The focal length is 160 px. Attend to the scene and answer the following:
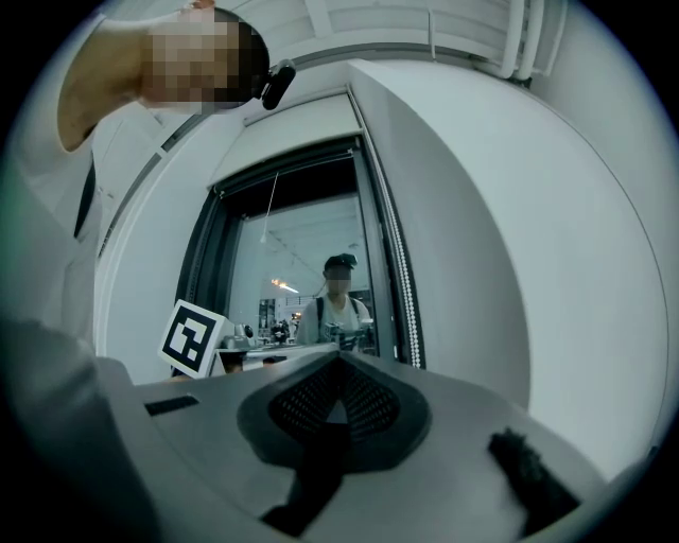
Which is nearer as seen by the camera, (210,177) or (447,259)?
(447,259)

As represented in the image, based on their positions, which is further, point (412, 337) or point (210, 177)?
point (210, 177)

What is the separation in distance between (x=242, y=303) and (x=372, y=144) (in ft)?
2.697

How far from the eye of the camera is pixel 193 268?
49.7 cm

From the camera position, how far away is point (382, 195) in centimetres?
37.8

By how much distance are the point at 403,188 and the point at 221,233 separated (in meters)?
0.770

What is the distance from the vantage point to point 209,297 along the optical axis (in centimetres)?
54.9

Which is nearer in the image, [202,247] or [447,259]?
[447,259]

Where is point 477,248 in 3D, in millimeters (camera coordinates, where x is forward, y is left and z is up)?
(100, -104, 19)

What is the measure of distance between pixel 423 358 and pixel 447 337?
10.9 centimetres

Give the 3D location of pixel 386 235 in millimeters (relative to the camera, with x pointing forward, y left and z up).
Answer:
(355, -104, 85)

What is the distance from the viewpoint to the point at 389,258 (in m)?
0.353

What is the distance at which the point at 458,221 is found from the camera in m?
0.122

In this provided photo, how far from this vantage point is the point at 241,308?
2.105 feet

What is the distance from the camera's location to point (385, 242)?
0.373 m

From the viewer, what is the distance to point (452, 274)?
5.86 inches

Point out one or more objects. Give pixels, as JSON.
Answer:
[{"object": "window", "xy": [302, 249]}]

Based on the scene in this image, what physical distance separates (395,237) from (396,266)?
0.069 meters
